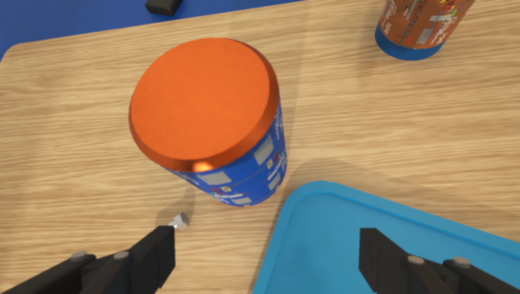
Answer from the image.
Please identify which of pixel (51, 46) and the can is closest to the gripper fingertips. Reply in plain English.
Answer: My pick is the can.
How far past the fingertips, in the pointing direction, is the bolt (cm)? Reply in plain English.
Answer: The bolt: 6.9 cm.
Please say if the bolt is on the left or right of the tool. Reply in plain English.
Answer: The answer is left.
